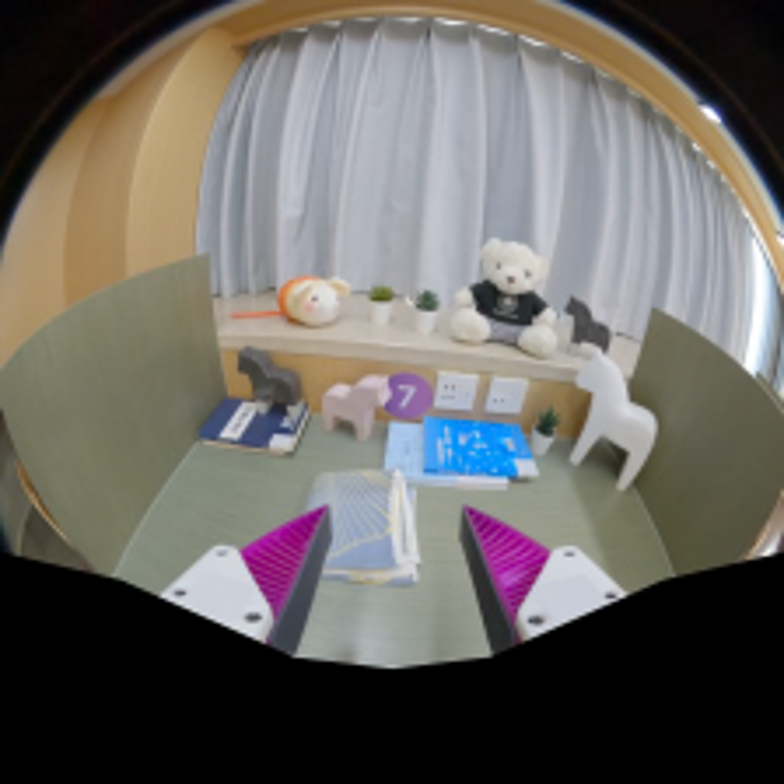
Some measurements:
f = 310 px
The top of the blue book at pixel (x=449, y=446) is 3cm above the tabletop.
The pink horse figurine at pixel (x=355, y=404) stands 15cm high.
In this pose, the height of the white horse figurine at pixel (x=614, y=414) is 23cm.
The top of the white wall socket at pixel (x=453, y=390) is 14cm above the tabletop.
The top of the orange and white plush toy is 30cm above the tabletop.
